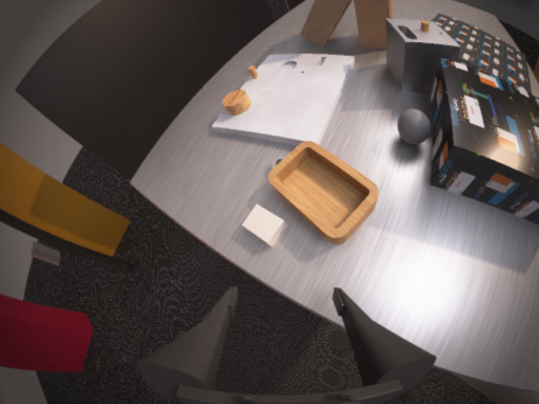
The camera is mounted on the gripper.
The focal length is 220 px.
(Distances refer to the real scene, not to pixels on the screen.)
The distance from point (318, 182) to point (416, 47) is 18.4 cm.
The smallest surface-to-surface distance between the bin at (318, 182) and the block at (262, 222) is 1.4 cm.
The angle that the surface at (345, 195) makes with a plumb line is 90 deg.
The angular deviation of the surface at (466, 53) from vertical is 90 deg.
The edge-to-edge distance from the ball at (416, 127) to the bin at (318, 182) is 6.4 cm.
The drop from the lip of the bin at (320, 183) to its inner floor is 1.6 cm.
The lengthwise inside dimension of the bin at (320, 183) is 7.1 cm.
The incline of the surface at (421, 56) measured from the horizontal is 90 deg.
